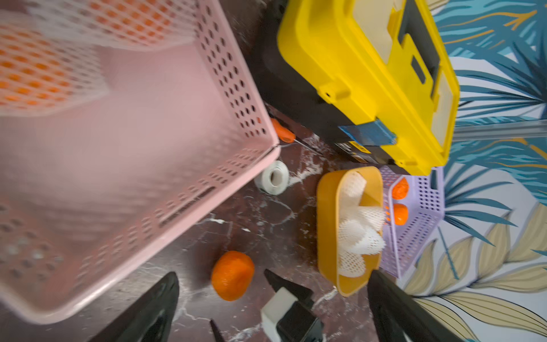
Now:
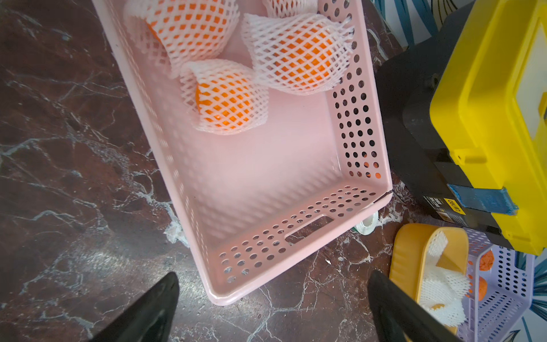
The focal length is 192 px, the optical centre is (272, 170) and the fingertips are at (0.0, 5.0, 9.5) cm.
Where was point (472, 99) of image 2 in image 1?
[313, 25]
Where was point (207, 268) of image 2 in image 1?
[32, 287]
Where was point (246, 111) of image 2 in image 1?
[47, 78]
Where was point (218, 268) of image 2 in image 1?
[70, 277]
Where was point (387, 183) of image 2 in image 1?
[272, 137]
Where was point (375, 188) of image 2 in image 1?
[264, 145]
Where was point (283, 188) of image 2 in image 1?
[168, 167]
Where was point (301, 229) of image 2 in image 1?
[183, 206]
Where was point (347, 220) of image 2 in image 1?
[228, 184]
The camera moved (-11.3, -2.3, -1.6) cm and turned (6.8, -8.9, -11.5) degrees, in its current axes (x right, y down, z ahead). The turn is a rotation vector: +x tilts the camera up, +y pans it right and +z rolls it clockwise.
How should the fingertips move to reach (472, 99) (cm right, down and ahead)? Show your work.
In image 1: (313, 25)
Lens distortion: small
With the camera's turn undone = (313, 25) rotated by (-6.8, 8.9, 11.5) degrees = (367, 65)
Disparity in x = 367 - 472 = -105 px
Pixels from centre = 367 - 272 = 95 px
Depth = (focal length · move right - pixels from centre · move ahead) / disparity = (192 · (-11.3) - 95 · (-1.6)) / (-105) = (-2169.6 - (-152)) / (-105) = -2017.6 / (-105) = 19.2 cm
Right of the camera ≈ 20.1 cm
Down from the camera ≈ -6.7 cm
Offset = (right, down, depth) - fingertips = (20.1, -6.7, 19.2) - (0.0, 5.0, 9.5) = (20.1, -11.7, 9.7) cm
Between the fingers? no
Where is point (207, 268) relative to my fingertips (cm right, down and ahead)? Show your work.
In image 1: (32, 287)
Lens distortion: small
With the camera's turn undone = (32, 287) rotated by (-6.8, 8.9, 11.5) degrees = (68, 253)
Disparity in x = 68 - 207 = -139 px
Pixels from centre = 68 - 272 = -204 px
Depth = (focal length · move right - pixels from centre · move ahead) / disparity = (192 · (-11.3) - (-204) · (-1.6)) / (-139) = (-2169.6 - 326.4) / (-139) = -2496 / (-139) = 18.0 cm
Right of the camera ≈ -6.2 cm
Down from the camera ≈ 8.6 cm
Offset = (right, down, depth) - fingertips = (-6.2, 8.6, 18.0) - (0.0, 5.0, 9.5) = (-6.2, 3.6, 8.5) cm
Between the fingers? no
